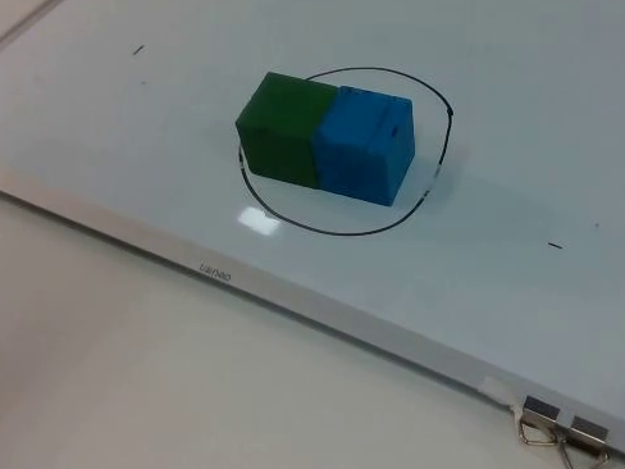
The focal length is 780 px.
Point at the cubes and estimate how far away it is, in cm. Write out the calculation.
Pixel: (324, 144)
Opposite edges: (351, 196), (376, 94)
Apparent span = sqrt((376 - 351)^2 + (196 - 94)^2) = 105 px
Actual span: about 6.5 cm
Depth = focal length * actual span / apparent span = 780 * 6.5 / 105 = 48.3 cm
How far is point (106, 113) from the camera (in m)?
0.559
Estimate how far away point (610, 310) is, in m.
0.436
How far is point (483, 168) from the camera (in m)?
0.509
